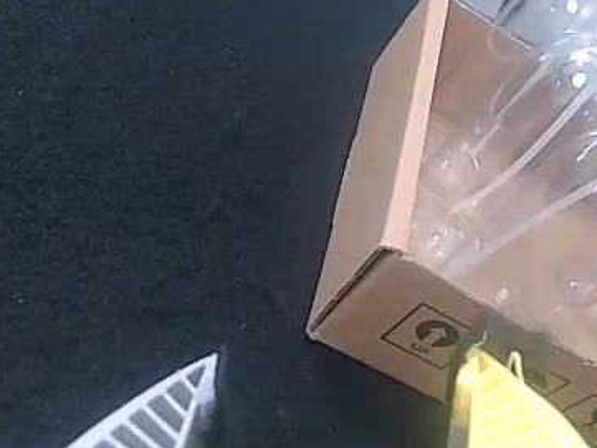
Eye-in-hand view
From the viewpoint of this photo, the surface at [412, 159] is 22.4 cm away.
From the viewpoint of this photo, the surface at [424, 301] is 20.8 cm away.
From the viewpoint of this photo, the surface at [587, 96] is 23.0 cm away.
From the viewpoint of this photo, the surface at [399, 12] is 37.8 cm away.
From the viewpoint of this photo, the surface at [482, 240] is 28.7 cm away.
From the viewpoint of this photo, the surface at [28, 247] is 21.2 cm away.
